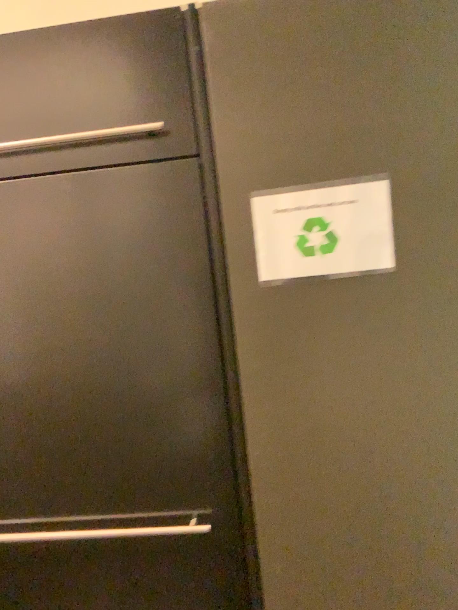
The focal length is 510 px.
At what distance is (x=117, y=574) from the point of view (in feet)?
3.02

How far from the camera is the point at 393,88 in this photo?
0.77m

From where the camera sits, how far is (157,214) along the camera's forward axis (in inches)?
32.4

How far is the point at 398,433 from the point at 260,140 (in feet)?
1.72

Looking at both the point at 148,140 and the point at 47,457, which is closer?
the point at 148,140

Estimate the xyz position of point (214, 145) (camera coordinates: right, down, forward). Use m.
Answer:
(-0.02, -0.24, 0.80)

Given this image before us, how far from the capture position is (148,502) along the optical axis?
34.8 inches

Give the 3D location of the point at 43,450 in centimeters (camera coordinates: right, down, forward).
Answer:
(-33, 27, 89)

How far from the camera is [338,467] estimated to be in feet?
2.79

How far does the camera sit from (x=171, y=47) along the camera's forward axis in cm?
79

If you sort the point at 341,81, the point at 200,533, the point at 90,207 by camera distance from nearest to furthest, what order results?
the point at 341,81, the point at 90,207, the point at 200,533

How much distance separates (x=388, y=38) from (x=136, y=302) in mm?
565

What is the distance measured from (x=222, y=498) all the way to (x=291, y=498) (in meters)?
0.12

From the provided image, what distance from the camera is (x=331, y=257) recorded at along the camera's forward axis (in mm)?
806

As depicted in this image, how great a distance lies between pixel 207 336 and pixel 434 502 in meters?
0.47

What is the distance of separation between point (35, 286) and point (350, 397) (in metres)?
0.56

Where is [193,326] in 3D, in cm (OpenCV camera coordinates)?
(-6, 5, 84)

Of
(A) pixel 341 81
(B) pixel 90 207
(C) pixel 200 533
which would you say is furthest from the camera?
(C) pixel 200 533

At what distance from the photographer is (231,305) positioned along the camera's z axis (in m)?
0.83

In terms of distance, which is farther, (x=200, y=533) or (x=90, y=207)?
(x=200, y=533)

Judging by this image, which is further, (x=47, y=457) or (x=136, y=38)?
(x=47, y=457)

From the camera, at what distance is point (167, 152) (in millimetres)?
813

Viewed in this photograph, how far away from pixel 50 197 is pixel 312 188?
43cm
